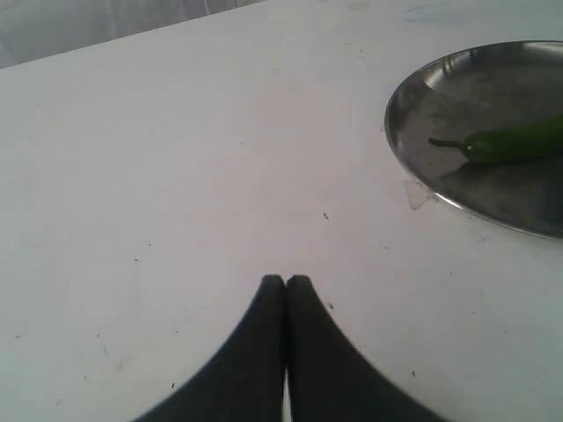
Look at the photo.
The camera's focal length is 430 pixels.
So which is further, the point at (x=205, y=89) or the point at (x=439, y=271)?
=> the point at (x=205, y=89)
Do you see a plate anywhere? True or false?
=> true
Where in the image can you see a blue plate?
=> The camera can't see the blue plate from here.
Please compute the straight-line distance between the point at (x=422, y=110) and the point at (x=429, y=204). Report lengths in centimeters.
=> approx. 11.4cm
